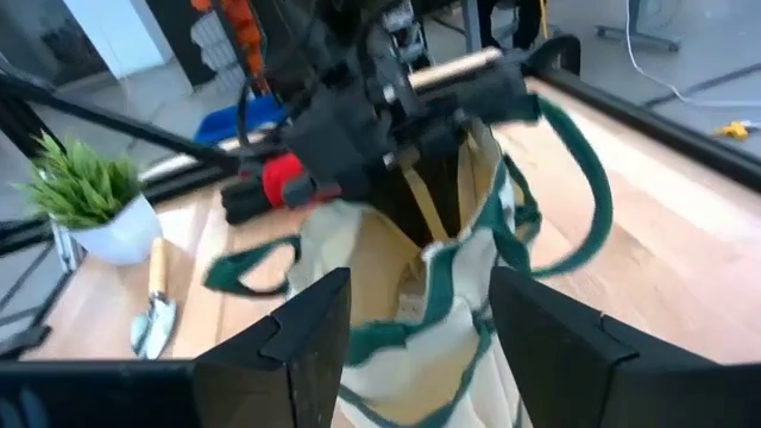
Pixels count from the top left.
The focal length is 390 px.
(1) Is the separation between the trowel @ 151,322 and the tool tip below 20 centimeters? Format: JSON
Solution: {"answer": false}
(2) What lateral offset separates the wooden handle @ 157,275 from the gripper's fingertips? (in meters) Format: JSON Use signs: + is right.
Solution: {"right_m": -0.262}
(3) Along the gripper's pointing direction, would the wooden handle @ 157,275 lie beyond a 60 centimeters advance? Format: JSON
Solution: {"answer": false}
